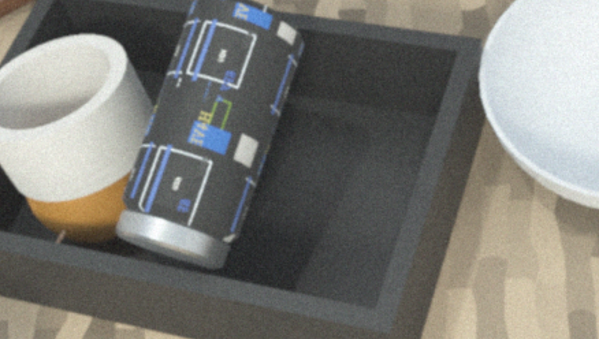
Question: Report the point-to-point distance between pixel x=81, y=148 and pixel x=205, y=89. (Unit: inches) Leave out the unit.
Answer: 3.3

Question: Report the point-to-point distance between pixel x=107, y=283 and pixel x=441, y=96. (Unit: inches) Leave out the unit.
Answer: 9.4

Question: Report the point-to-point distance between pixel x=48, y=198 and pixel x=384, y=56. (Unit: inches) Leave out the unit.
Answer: 8.7

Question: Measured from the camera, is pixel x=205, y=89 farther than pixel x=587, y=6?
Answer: no

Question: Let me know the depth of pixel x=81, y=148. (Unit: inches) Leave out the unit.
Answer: 23.2

